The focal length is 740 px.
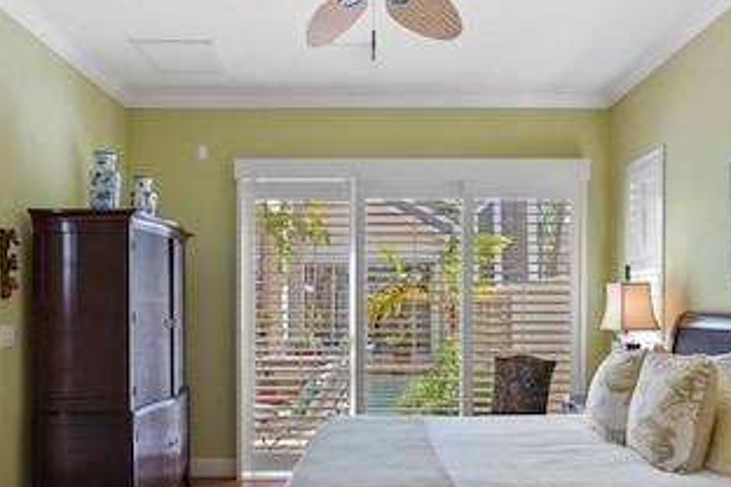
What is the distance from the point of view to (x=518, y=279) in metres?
5.31

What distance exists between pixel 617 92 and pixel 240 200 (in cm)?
272

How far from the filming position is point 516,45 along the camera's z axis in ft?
14.6

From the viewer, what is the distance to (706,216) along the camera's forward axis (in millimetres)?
3845

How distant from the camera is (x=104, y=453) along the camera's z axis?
3763 millimetres

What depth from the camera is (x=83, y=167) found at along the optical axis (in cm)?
472

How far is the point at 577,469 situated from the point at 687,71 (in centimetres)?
263

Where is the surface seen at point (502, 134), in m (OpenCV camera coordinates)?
(0.98, -0.76, 5.41)

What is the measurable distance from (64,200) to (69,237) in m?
0.72

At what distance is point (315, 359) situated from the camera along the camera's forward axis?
17.1 ft

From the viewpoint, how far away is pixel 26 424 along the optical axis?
383cm

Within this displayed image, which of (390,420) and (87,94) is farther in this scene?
(87,94)

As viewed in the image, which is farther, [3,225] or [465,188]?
[465,188]

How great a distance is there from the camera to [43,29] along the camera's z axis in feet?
13.6

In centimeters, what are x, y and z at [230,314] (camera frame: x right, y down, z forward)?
(-97, 53, 533)

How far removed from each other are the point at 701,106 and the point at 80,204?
3.67 m

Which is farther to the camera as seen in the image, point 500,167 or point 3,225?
point 500,167

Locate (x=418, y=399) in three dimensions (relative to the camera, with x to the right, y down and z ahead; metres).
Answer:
(0.38, 1.12, 5.21)

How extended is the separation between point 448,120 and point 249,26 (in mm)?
1774

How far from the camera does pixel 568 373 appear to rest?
517 centimetres

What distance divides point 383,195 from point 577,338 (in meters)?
1.72
